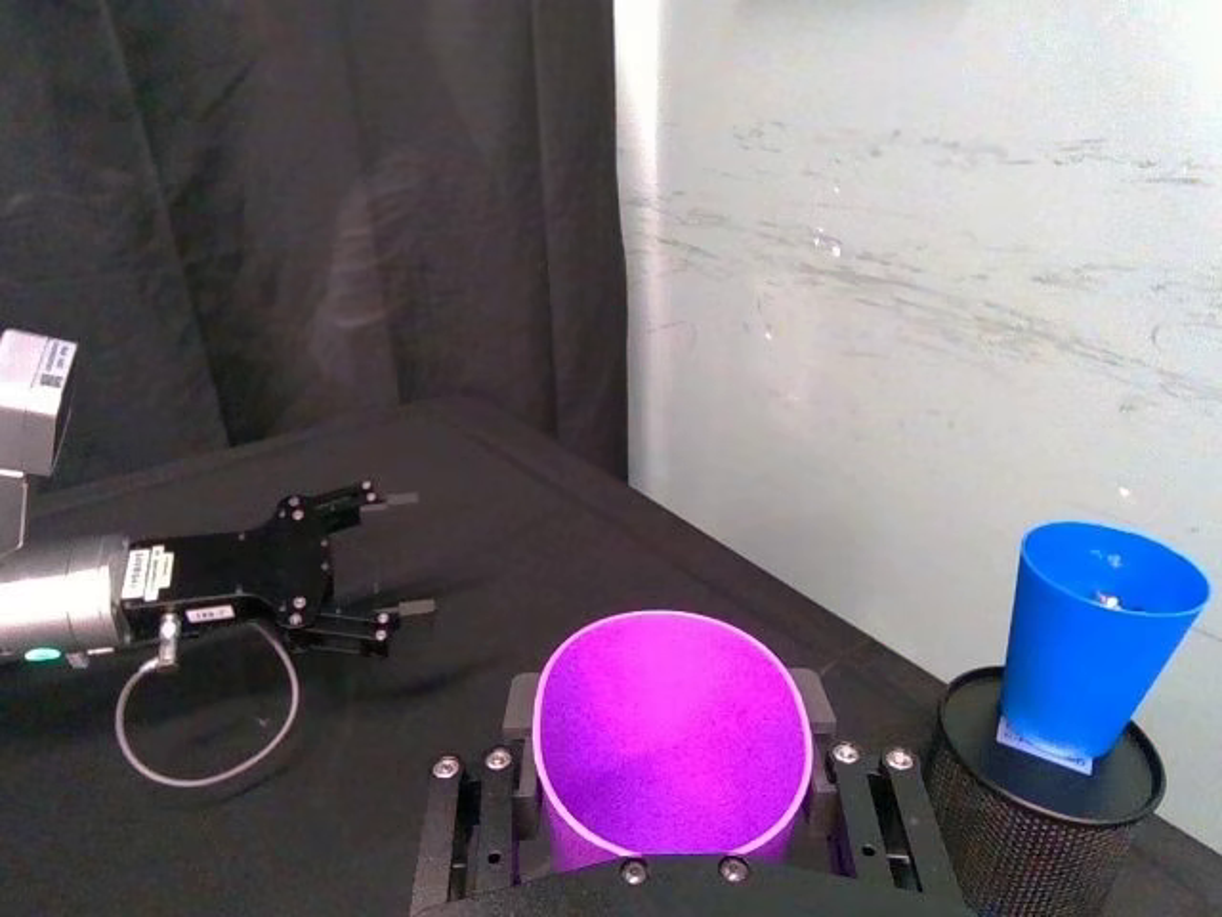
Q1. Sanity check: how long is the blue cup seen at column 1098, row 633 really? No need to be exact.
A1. 10 centimetres

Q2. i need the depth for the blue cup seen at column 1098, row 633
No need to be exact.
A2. 27 centimetres

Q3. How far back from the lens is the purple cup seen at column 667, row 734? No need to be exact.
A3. 17 centimetres

